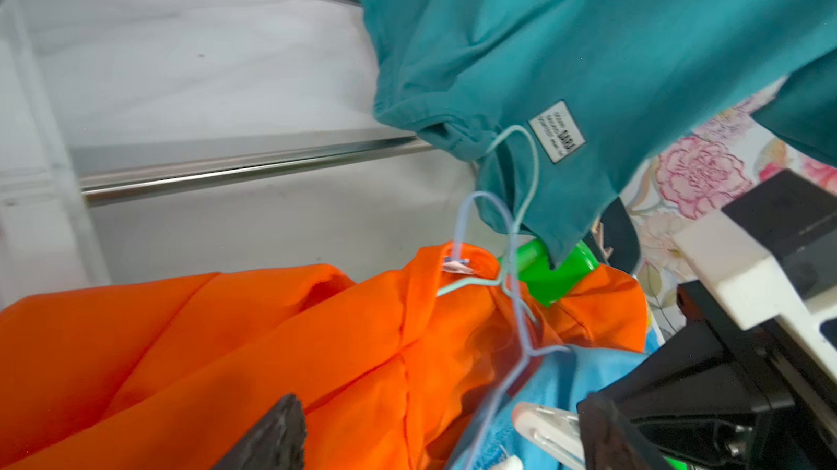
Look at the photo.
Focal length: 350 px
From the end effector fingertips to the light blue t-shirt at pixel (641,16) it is 30.4cm.
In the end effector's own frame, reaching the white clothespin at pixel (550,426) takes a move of 5.1cm to the right, 7.0cm down and 4.4cm forward.
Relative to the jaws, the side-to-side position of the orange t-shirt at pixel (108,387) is 10.6cm to the left.
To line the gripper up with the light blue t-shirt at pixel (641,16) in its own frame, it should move 15.3cm to the right and 9.5cm up.
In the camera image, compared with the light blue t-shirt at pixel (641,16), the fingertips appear lower.
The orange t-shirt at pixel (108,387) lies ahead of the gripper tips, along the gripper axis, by 1.4cm.
